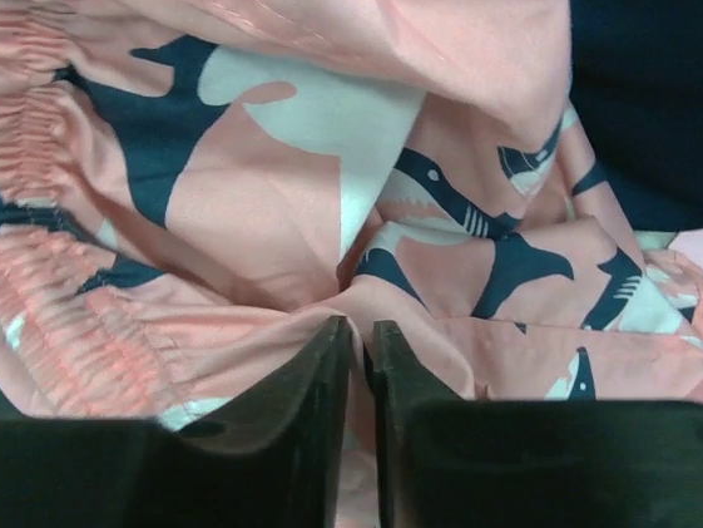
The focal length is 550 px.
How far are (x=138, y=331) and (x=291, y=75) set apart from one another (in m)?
0.074

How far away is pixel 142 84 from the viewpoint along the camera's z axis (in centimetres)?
13.9

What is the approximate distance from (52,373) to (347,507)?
0.078 m

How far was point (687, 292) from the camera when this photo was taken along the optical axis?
24.2 centimetres

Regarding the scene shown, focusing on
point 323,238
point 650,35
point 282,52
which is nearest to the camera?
point 282,52

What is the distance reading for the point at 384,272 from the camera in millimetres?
158

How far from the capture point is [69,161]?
0.144m

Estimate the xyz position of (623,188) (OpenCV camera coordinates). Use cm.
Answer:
(11.8, -3.3, 22.8)

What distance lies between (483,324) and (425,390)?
4.24 inches

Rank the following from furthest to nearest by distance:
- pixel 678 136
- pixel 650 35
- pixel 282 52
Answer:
pixel 678 136, pixel 650 35, pixel 282 52

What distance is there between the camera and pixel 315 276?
5.87 inches

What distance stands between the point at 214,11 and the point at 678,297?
22.9cm

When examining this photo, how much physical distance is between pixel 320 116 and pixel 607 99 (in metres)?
0.122

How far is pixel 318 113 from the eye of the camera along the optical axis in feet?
0.450

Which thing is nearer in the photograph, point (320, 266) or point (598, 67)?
point (320, 266)

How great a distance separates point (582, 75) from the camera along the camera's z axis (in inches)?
7.76

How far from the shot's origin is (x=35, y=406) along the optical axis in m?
0.134

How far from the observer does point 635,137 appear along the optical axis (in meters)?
0.202

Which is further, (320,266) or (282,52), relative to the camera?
(320,266)

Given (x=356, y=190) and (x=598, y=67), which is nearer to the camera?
(x=356, y=190)

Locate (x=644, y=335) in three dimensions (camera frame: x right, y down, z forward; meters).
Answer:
(0.116, 0.028, 0.207)

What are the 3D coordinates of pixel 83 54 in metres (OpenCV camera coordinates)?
(-0.065, -0.051, 0.136)

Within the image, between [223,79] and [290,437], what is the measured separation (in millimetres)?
97
